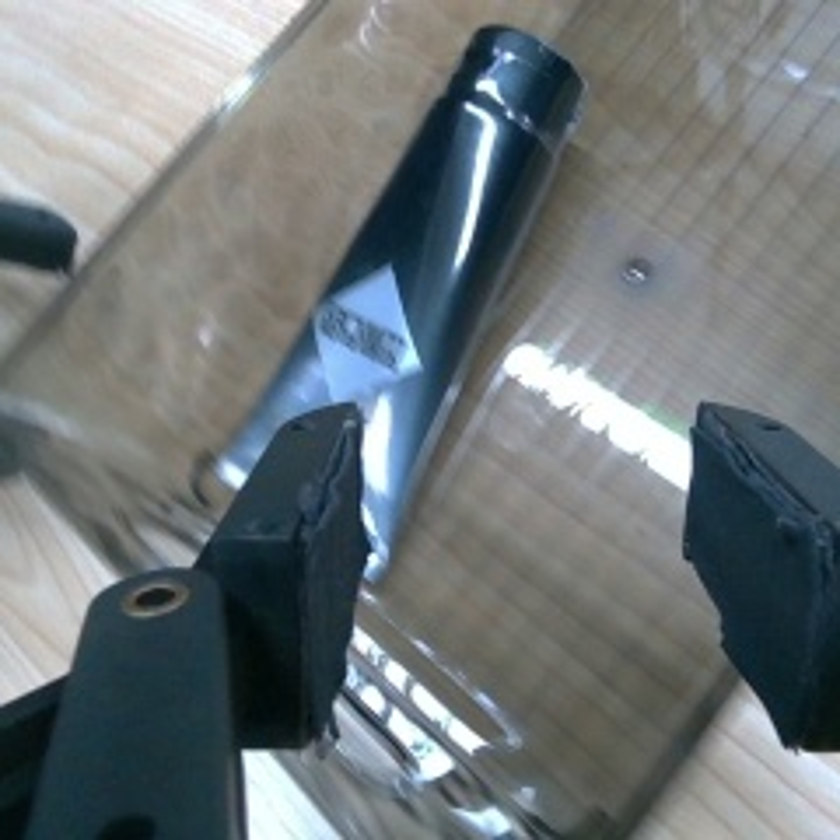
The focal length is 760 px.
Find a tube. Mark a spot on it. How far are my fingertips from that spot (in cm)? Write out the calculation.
Where the fingertips would meet: at (521, 463), depth ≈ 11.2 cm
Tube: at (446, 264), depth ≈ 19.7 cm
Ahead = object depth - fingertip depth = 19.7 - 11.2 = 8.5 cm
Right of the fingertips ≈ -1.3 cm
Down from the fingertips ≈ -4.7 cm
Total distance = sqrt(ahead^2 + right^2 + down^2) = sqrt(8.5^2 + (-1.3)^2 + (-4.7)^2) = 9.8 cm
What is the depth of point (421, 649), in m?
0.198
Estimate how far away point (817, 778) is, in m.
0.164
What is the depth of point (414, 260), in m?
0.199
